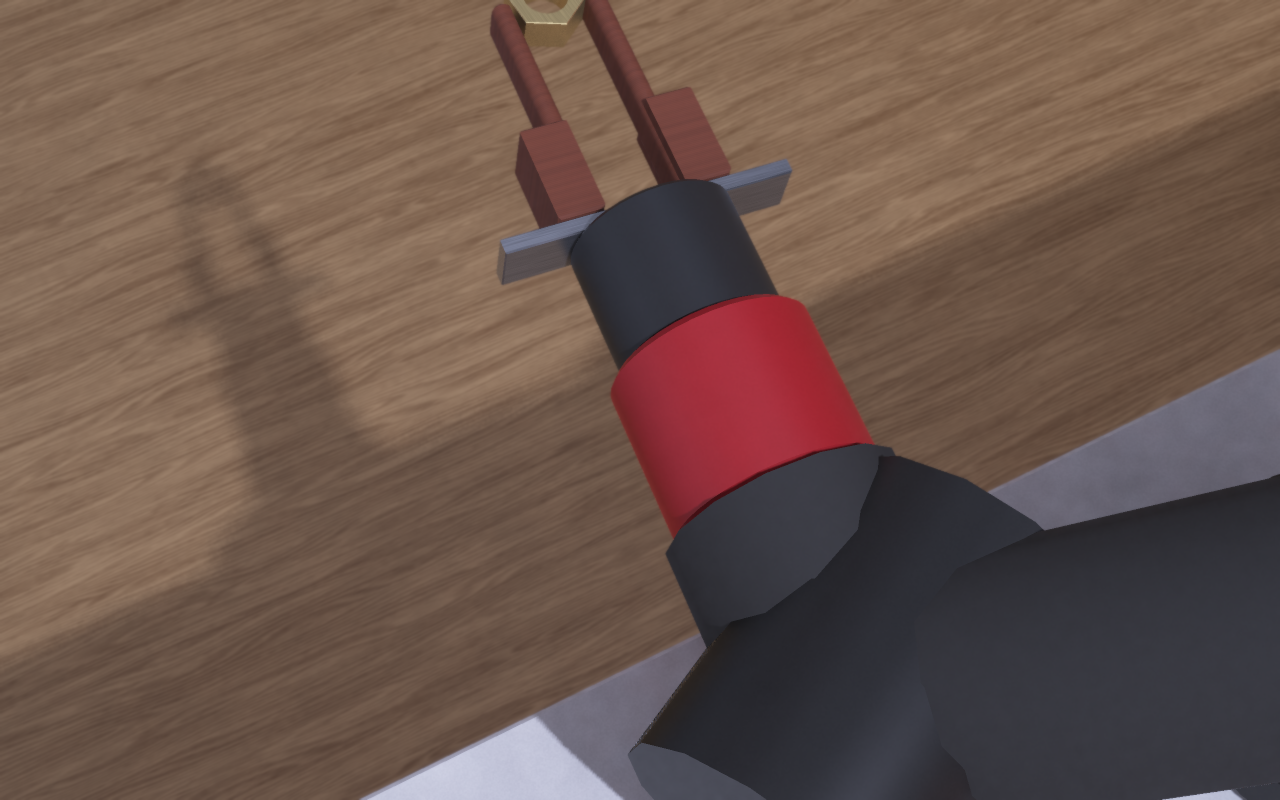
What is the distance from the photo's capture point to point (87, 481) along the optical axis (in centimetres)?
166.8

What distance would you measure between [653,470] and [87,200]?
1403 millimetres

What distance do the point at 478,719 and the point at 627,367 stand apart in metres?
1.044

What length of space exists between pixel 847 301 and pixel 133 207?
2.425 feet

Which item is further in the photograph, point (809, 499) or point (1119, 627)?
point (809, 499)

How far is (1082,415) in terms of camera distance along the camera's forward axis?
1.695 metres

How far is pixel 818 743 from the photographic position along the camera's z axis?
482 mm

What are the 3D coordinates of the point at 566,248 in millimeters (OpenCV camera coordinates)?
(-25, -51, 596)

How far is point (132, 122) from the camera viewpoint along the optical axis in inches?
73.45

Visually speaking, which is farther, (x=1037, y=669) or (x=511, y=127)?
(x=511, y=127)

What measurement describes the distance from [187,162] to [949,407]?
2.711 ft

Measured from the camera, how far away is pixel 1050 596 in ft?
1.569

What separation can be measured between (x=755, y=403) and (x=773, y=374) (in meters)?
0.012

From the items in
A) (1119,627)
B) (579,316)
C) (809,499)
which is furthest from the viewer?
(579,316)

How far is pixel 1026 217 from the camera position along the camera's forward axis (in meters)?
1.802

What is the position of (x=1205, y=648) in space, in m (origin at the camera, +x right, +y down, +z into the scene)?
(0.145, 0.064, 0.451)

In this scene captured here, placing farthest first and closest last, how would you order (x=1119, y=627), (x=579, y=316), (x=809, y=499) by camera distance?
(x=579, y=316), (x=809, y=499), (x=1119, y=627)

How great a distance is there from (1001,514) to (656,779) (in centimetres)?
13.1

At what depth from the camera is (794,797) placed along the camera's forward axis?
18.71 inches

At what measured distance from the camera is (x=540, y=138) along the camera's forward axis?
0.602m

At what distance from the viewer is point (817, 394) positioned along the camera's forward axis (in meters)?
0.549

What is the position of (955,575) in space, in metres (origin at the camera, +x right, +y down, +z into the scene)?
(0.090, 0.050, 0.504)

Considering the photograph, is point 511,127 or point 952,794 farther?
point 511,127
